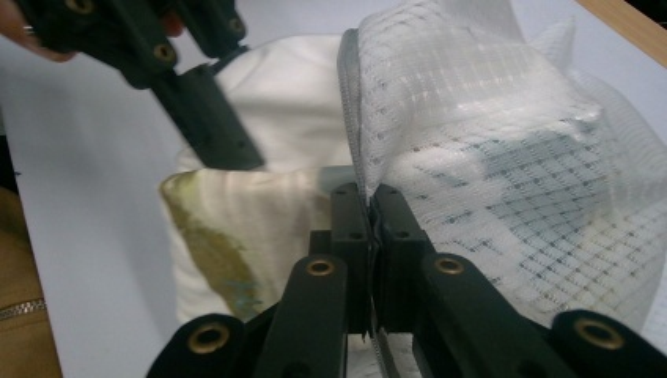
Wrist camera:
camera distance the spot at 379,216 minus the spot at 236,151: -6.3 cm
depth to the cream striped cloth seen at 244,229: 13.5 cm
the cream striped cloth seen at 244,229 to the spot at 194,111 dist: 5.5 cm
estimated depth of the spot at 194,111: 14.4 cm
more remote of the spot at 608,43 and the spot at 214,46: the spot at 608,43
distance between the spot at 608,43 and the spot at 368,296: 39.2 cm
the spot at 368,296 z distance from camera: 8.2 cm
